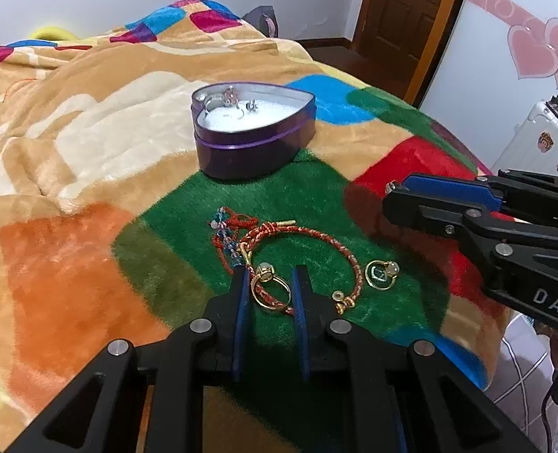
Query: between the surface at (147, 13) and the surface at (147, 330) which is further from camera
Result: the surface at (147, 13)
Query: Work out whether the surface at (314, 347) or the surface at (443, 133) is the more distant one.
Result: the surface at (443, 133)
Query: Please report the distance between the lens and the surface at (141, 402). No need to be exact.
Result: 6 centimetres
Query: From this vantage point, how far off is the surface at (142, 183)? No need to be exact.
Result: 17 centimetres
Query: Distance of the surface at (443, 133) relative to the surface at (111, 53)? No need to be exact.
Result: 43 centimetres
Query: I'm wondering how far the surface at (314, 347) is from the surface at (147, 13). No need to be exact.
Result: 152 centimetres
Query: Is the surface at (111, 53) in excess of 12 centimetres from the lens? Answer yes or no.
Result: yes
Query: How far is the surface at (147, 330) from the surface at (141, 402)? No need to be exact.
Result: 5 centimetres
